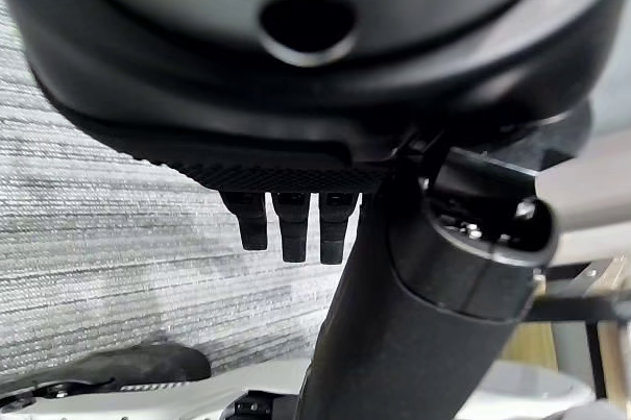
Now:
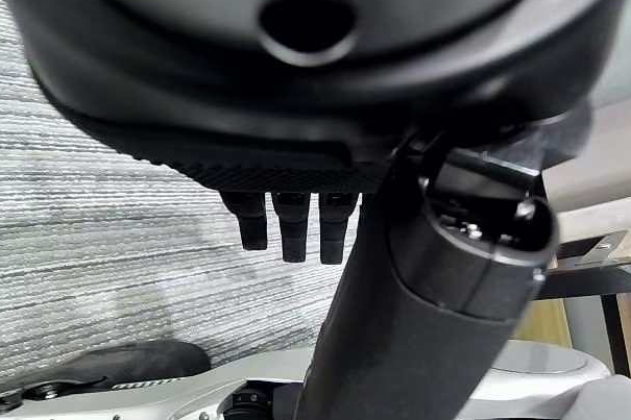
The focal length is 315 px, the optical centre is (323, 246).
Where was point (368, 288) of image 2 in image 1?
on the gripper
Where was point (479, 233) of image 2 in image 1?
on the gripper
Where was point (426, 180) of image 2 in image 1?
on the gripper
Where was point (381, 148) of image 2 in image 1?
on the gripper
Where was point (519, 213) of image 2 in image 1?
on the gripper
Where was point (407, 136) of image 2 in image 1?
on the gripper
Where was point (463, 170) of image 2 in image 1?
on the gripper
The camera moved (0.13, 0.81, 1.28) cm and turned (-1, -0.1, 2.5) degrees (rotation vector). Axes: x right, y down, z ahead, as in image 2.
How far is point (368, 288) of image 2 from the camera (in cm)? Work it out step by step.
Match in image 1: it moves with the camera, so can't triangulate
Depth by eye ≈ 6.5 cm
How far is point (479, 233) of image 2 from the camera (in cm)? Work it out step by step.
Match in image 1: it moves with the camera, so can't triangulate
Depth by eye ≈ 5.7 cm
